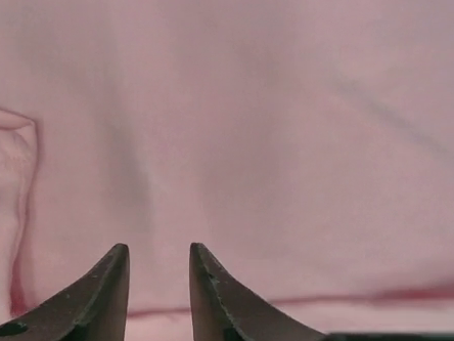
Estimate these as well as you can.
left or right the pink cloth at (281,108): right
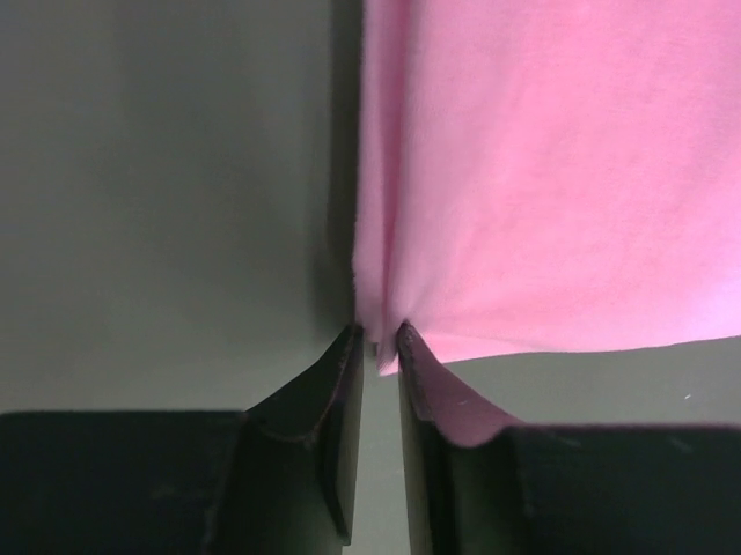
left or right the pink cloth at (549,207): right
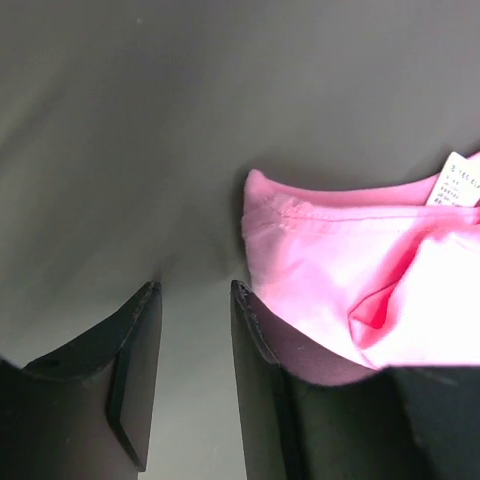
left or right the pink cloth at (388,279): right
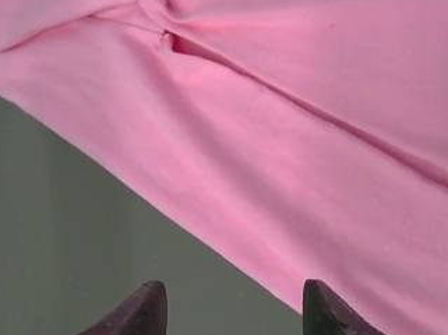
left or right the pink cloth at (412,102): right
